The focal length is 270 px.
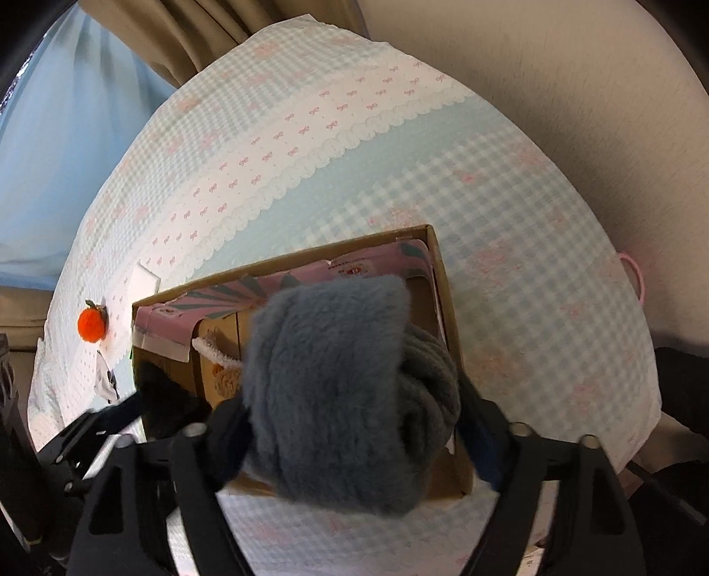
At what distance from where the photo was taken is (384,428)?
6.8cm

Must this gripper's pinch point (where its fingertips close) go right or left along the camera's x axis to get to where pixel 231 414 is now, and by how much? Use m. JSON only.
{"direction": "left", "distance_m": 0.043}

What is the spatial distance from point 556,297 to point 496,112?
0.795 feet

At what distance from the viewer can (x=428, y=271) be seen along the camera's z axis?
20.9 centimetres

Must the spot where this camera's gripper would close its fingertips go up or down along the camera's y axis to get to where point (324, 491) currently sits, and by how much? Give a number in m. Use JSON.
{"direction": "down", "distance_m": 0.023}

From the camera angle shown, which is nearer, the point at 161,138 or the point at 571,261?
the point at 571,261

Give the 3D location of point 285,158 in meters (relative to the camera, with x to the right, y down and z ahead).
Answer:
(-0.088, -0.180, 0.307)

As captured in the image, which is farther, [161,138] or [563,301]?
[161,138]

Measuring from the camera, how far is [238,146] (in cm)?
33.2

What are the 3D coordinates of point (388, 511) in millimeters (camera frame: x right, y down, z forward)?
(11, 66, 66)

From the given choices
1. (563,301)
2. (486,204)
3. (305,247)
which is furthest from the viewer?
(305,247)

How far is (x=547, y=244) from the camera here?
218mm

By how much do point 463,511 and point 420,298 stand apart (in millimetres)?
221

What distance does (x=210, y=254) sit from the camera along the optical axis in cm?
32.1

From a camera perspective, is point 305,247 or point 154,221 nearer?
point 305,247

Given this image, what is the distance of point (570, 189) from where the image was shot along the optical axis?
0.22 metres

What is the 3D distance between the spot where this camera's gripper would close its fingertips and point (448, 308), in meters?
0.06

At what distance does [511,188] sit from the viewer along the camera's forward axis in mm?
235

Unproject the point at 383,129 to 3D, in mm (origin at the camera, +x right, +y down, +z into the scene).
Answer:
(35, -203, 278)

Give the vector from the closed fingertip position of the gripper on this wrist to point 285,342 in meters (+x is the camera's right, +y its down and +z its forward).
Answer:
(-0.023, -0.023, -0.046)

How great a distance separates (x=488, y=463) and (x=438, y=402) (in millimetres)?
27

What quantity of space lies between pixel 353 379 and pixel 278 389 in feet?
0.08

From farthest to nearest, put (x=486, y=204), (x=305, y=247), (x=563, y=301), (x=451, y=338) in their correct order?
(x=305, y=247) > (x=486, y=204) > (x=563, y=301) > (x=451, y=338)

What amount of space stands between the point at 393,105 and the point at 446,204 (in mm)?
161

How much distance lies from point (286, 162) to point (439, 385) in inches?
12.58

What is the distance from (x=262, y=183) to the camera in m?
0.31

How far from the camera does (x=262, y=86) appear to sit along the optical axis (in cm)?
33.8
